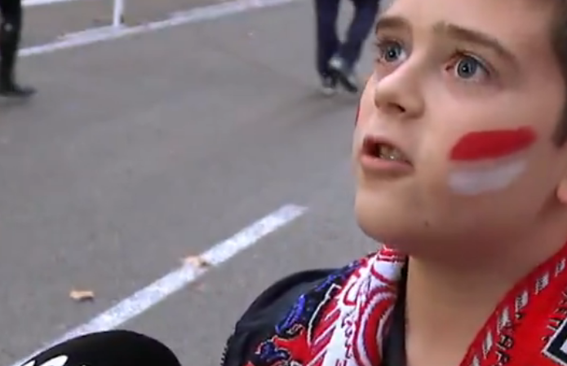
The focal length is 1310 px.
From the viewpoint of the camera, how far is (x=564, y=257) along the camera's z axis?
1352 mm

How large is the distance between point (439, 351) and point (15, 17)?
23.0 feet

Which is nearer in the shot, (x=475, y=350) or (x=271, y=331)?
(x=475, y=350)

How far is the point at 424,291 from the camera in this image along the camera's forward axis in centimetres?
142

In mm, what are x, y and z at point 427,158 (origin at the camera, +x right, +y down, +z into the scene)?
(141, -24, 1281)

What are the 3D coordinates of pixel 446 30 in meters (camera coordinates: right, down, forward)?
(0.16, -0.15, 1.29)

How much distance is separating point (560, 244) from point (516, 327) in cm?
12

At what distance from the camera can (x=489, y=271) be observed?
4.45 ft

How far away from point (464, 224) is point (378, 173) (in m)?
0.10

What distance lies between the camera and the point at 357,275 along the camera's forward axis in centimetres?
151

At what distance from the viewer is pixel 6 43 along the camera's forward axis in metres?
8.10

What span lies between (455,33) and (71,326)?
359 cm

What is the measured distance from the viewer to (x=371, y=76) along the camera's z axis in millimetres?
1383

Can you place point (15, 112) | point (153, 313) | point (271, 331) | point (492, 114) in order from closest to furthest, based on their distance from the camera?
point (492, 114)
point (271, 331)
point (153, 313)
point (15, 112)

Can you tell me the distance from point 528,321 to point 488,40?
0.28 meters

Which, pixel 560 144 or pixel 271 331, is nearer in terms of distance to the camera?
pixel 560 144

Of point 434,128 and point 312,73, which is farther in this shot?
point 312,73

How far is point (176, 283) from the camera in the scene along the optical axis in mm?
5202

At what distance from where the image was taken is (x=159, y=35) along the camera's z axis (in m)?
11.3

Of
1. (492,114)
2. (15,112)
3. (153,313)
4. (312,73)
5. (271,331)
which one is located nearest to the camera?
(492,114)

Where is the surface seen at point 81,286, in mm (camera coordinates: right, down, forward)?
(-791, 405, 5110)

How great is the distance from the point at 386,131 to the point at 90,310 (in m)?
3.70

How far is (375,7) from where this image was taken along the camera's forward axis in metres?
8.99
